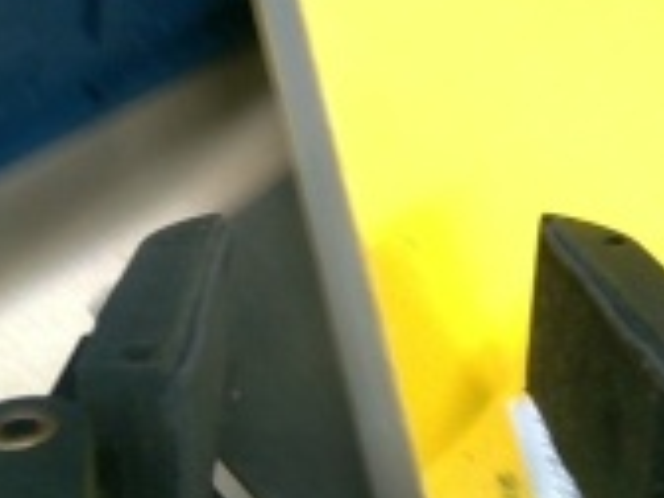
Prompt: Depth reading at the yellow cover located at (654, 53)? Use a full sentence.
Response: The depth of the yellow cover located at (654, 53) is 151 millimetres.

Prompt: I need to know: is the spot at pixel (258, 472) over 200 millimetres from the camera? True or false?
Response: False.

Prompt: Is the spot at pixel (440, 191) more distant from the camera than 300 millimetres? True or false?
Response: False.

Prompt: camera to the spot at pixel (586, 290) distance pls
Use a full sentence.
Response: The camera sees the spot at pixel (586, 290) at a depth of 82 millimetres.

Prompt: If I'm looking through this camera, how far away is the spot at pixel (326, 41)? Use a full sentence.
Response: The range from the camera to the spot at pixel (326, 41) is 131 millimetres.

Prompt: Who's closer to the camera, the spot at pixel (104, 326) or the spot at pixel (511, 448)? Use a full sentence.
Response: Comparing the spot at pixel (104, 326) with the spot at pixel (511, 448), the nearer to the camera is the spot at pixel (104, 326).

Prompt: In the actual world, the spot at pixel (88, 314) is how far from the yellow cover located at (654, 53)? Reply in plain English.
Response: Straight-line distance, the spot at pixel (88, 314) to the yellow cover located at (654, 53): 113 millimetres.

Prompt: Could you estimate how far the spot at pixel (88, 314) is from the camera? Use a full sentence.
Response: Seen from the camera, the spot at pixel (88, 314) lies at a depth of 160 millimetres.

